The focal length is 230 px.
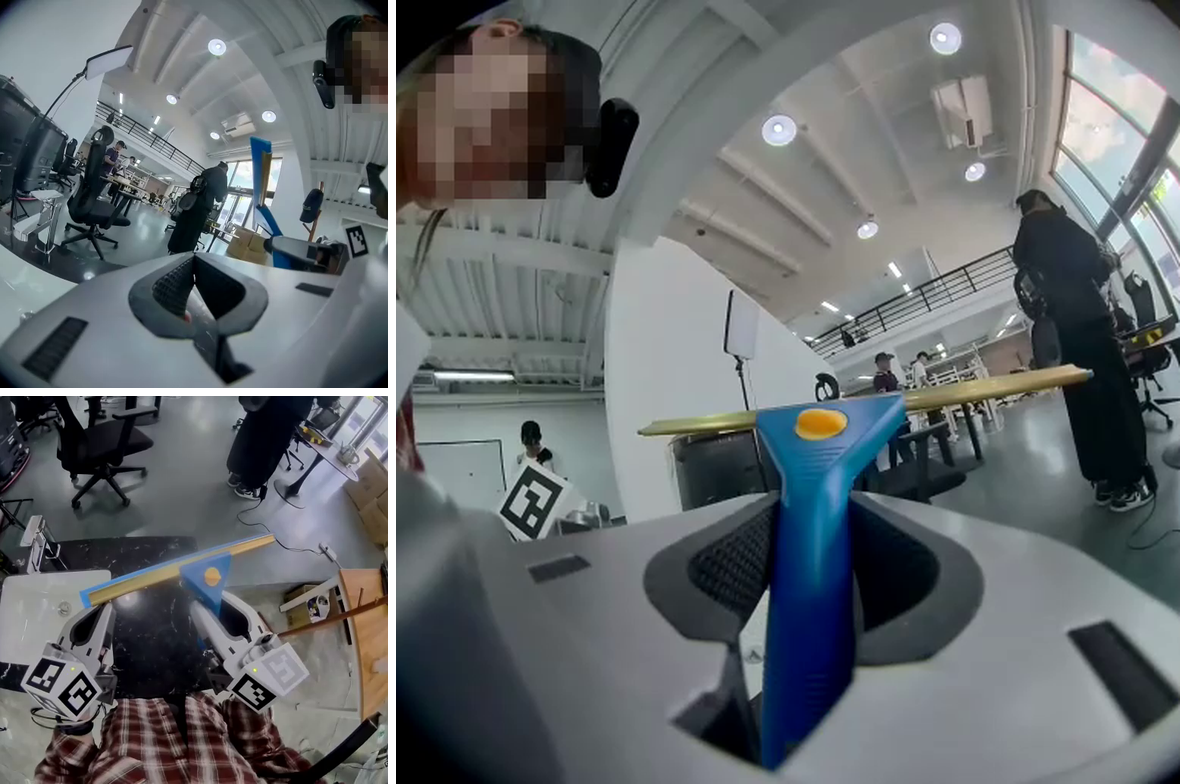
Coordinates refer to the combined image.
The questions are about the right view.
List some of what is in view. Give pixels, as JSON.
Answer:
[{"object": "handle", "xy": [814, 504]}]

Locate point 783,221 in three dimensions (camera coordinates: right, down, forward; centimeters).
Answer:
(-22.6, -433.5, 509.3)

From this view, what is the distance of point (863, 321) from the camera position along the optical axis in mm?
6367

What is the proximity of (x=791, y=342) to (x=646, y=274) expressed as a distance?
8.621 feet

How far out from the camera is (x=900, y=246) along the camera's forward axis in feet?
16.297

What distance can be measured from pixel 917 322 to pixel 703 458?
17.401ft

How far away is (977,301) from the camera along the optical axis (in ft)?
12.648

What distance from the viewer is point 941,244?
429.6cm

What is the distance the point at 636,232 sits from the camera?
1.262 m

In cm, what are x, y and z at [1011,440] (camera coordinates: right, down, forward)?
(274.1, 62.9, 209.2)

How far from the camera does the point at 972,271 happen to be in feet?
12.747

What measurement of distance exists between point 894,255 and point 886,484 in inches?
245.41

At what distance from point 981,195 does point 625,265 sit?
22.847 ft

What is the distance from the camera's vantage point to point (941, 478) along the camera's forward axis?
97.0 cm

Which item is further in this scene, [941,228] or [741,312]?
[941,228]

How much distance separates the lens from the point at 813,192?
4414 mm

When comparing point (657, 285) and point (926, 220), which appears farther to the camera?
point (926, 220)

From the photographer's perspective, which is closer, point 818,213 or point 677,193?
point 677,193
